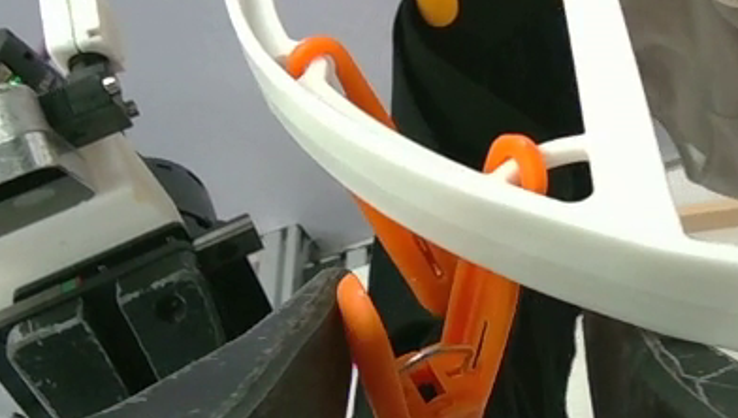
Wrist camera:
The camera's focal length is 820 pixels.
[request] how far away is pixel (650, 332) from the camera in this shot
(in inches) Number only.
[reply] 4.2
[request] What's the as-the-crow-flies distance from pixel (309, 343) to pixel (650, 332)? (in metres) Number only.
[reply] 0.046
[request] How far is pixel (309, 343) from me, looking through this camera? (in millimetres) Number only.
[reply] 110
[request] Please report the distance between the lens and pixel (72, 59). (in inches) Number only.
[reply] 8.5
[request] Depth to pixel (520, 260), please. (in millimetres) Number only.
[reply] 122
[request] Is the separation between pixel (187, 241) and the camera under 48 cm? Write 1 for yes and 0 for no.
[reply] 1
